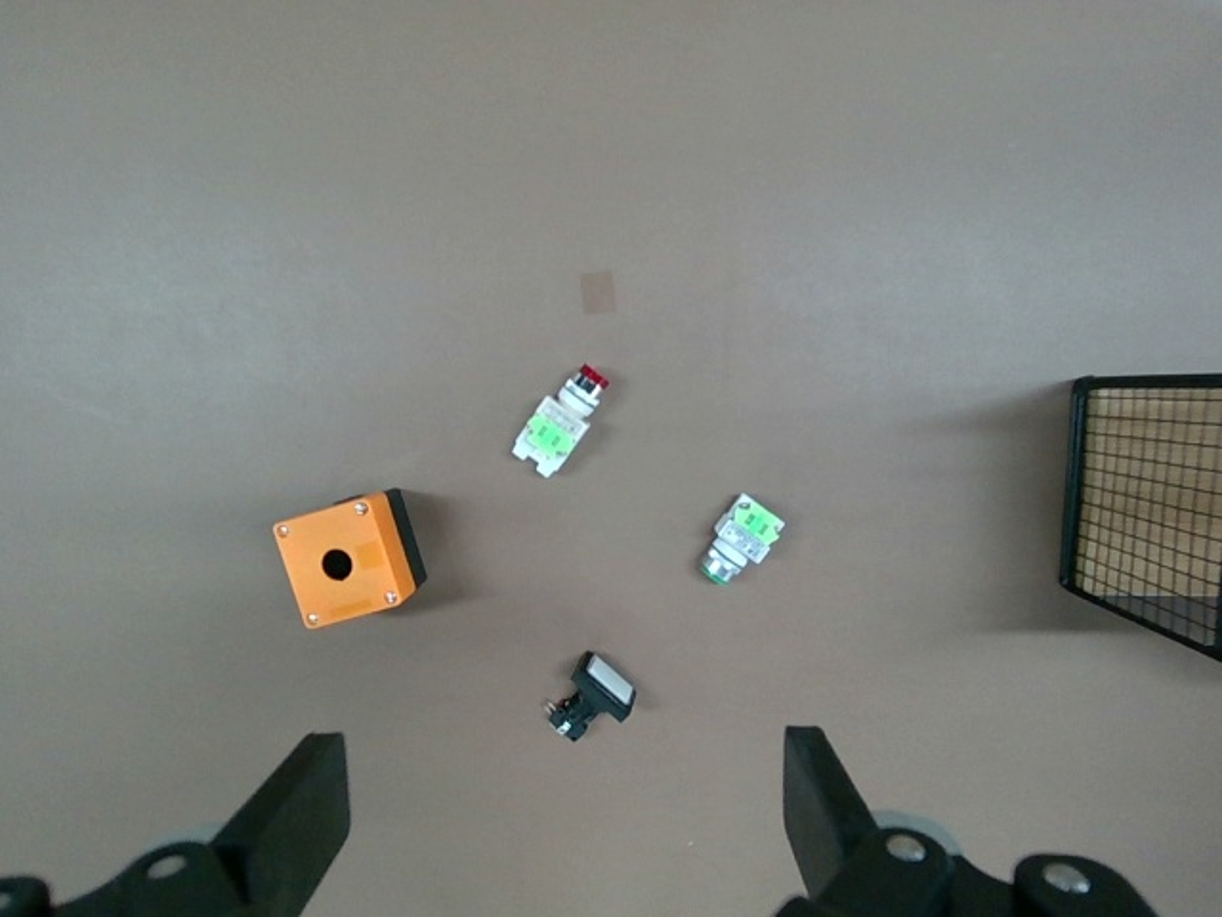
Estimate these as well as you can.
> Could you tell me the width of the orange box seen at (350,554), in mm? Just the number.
88
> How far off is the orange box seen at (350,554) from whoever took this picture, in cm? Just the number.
49
